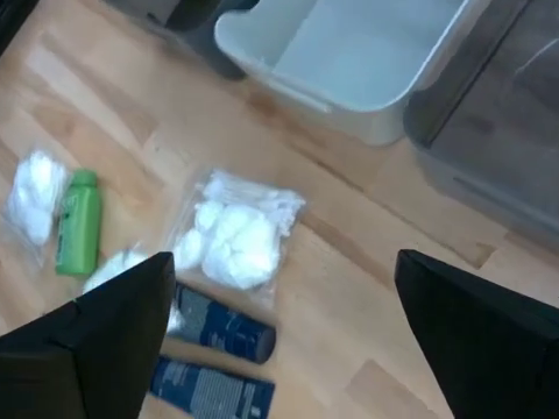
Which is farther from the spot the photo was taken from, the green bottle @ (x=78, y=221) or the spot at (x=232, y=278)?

the green bottle @ (x=78, y=221)

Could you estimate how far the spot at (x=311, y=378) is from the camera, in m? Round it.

about 0.26 meters

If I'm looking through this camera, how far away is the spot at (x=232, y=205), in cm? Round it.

about 29 centimeters

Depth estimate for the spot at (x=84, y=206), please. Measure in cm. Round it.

about 33 centimeters

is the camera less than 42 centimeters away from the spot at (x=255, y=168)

yep

